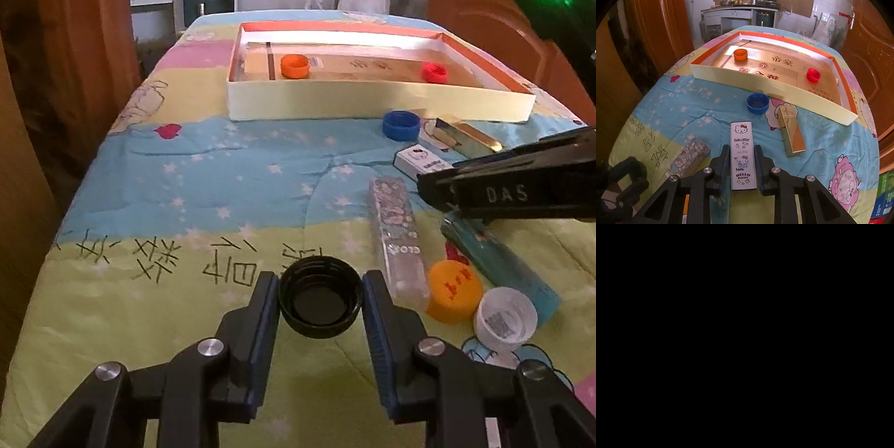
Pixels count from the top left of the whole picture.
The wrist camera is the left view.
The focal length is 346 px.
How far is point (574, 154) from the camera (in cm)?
9.1
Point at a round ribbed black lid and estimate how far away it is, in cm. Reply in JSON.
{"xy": [320, 296], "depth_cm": 11.8}
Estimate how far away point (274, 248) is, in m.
0.170
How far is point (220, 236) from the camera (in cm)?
17.2
